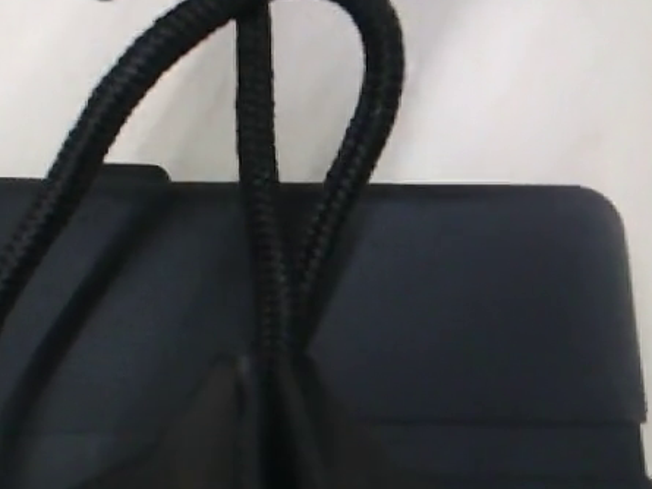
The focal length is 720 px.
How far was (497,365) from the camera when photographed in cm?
17.2

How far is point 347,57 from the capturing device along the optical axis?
0.861 feet

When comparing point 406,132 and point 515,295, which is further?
point 406,132

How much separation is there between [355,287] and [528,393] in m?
0.046

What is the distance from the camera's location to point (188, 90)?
0.255 meters

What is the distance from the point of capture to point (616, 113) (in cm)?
26.3

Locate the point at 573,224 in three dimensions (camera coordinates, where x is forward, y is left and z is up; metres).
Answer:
(0.186, -0.061, 0.005)

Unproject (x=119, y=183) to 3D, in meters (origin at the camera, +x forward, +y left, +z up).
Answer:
(0.176, 0.051, 0.015)

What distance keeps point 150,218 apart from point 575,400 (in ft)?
0.356

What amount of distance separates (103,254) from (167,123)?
9.2 centimetres

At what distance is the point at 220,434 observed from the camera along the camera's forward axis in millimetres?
87

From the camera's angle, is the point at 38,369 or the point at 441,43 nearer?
the point at 38,369

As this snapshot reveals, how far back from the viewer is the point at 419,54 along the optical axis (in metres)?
0.265

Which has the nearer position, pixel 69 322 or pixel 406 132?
pixel 69 322

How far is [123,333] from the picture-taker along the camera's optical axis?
0.165 metres

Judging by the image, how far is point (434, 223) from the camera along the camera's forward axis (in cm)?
18.1

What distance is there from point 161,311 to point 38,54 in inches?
5.41
